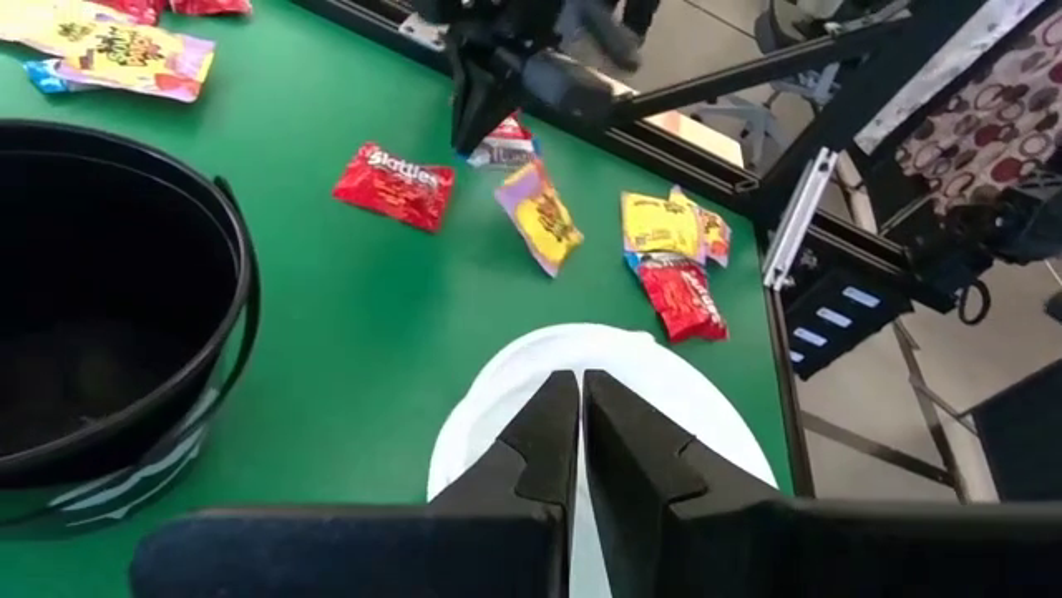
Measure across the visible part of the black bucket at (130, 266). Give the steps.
Real size ≈ 15.3 cm
Edges: (130, 142), (130, 510)
Size in pixels = 510 - 142 = 368 px
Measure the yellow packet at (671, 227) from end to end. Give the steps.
Real size ≈ 7.4 cm
Edges: (623, 220), (700, 232)
Size in pixels = sqrt((700 - 623)^2 + (232 - 220)^2) = 78 px
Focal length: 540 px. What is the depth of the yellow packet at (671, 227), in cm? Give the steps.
Depth = focal length * real size / size in pixels = 540 * 7.4 / 78 = 51.2 cm
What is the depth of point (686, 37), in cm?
348.0
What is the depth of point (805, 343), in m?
0.71
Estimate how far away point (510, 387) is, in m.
0.24
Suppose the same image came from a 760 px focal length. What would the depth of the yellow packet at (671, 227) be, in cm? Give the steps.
Depth = focal length * real size / size in pixels = 760 * 7.4 / 78 = 72.1 cm
